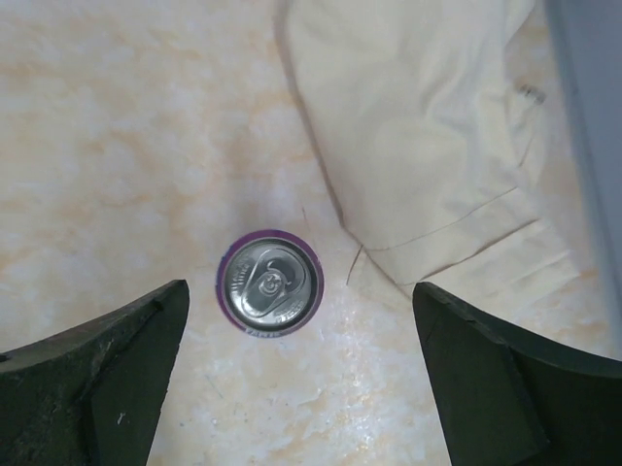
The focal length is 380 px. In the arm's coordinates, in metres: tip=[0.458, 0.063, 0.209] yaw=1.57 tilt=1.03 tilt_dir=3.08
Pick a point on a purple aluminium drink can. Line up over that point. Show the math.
Purple aluminium drink can: pixel (270, 277)
Going straight down, the gripper lands at: (290, 290)
Offset right in the picture ≈ -0.011 m
Offset up in the picture ≈ 0.008 m
Picture right, in the arm's axes = (cos(yaw), sin(yaw)) = (cos(1.57), sin(1.57)) = (0.001, 1.000)
Picture up, in the arm's axes = (-sin(yaw), cos(yaw)) = (-1.000, 0.001)
Move = offset right * picture right + offset up * picture up = -0.011 * (0.001, 1.000) + 0.008 * (-1.000, 0.001) = (-0.008, -0.011) m
New position = tip + move = (0.458, 0.063) + (-0.008, -0.011) = (0.450, 0.052) m
Length of the move = sqrt((-0.008)^2 + (-0.011)^2) = 0.014 m
Already lined up (within 0.02 m)? 0.014 < 0.02, so yes
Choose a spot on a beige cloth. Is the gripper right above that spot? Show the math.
Beige cloth: pixel (432, 148)
Going straight down, the gripper lands at: (290, 290)
Offset right in the picture ≈ 0.117 m
Offset up in the picture ≈ 0.115 m
Picture right, in the arm's axes = (cos(yaw), sin(yaw)) = (cos(1.57), sin(1.57)) = (0.001, 1.000)
Picture up, in the arm's axes = (-sin(yaw), cos(yaw)) = (-1.000, 0.001)
Move = offset right * picture right + offset up * picture up = 0.117 * (0.001, 1.000) + 0.115 * (-1.000, 0.001) = (-0.115, 0.117) m
New position = tip + move = (0.458, 0.063) + (-0.115, 0.117) = (0.343, 0.180) m
Length of the move = sqrt((-0.115)^2 + 0.117^2) = 0.164 m
Lined up (within 0.02 m)? 0.164 >= 0.02, so no
